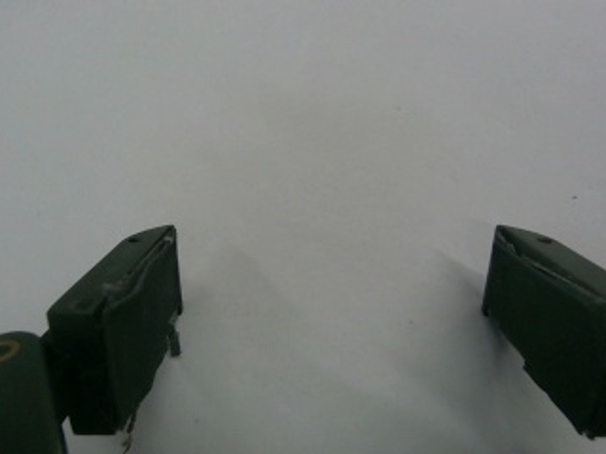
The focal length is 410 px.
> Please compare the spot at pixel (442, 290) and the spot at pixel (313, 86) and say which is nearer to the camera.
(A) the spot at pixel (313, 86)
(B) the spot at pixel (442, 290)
B
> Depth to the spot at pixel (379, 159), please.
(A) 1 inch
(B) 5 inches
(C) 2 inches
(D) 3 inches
B
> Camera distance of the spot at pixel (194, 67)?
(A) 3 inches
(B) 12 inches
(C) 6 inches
C
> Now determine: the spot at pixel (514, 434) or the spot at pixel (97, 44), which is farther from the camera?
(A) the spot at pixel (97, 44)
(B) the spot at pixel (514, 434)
A
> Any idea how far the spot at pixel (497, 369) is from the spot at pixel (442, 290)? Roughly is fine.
1 inch.
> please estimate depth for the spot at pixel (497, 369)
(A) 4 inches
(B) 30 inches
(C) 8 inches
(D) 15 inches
A
